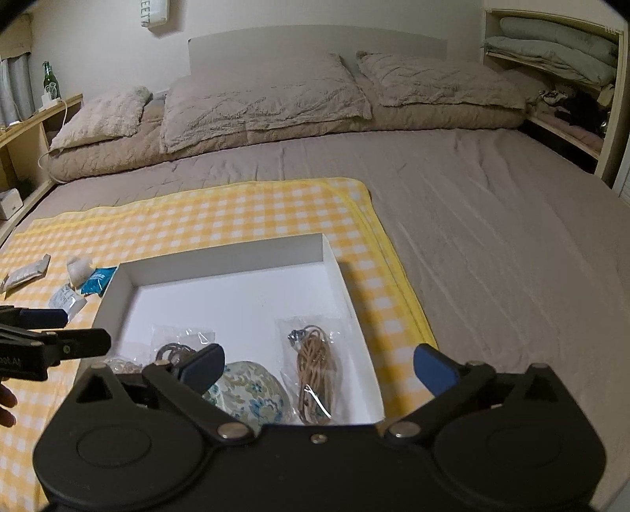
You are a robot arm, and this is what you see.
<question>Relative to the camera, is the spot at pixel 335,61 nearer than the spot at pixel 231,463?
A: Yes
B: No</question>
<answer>B</answer>
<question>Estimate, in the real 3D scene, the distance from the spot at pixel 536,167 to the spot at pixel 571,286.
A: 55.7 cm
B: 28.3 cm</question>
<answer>A</answer>
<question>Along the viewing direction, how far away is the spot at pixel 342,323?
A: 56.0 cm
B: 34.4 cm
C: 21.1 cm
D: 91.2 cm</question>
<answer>B</answer>
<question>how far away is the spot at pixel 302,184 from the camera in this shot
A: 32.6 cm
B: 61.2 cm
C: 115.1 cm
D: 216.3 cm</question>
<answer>B</answer>
